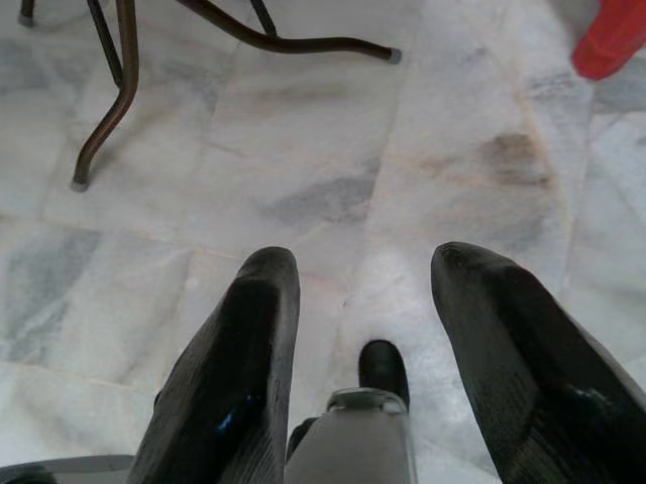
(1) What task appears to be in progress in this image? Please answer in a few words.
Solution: No clear task; gripper open above floor
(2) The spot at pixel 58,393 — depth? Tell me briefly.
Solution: Close to 692 millimetres.
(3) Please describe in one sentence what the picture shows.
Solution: The picture shows two black gripper fingers pointing out over a pale, grey-veined marble floor, with brown metal legs at the upper left and part of a red object at the upper right.
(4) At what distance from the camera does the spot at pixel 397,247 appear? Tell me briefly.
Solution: I'd estimate 669 millimetres.
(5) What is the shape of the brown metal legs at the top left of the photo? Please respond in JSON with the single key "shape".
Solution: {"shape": "curved tubes"}
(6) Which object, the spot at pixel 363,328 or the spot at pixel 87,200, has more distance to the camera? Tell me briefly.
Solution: The spot at pixel 87,200 is the farther one.
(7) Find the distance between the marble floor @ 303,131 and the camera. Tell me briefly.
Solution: About 733 millimetres from the camera.
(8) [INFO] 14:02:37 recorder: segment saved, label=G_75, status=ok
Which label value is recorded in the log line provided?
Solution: G_75
